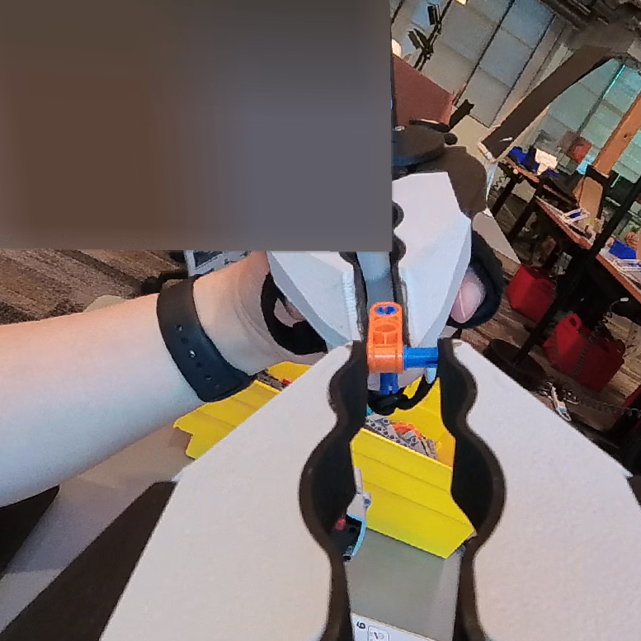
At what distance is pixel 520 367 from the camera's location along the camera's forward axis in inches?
133.27

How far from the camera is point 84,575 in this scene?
82mm

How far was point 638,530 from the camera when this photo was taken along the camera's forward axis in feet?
0.254

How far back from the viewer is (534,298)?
4689 millimetres
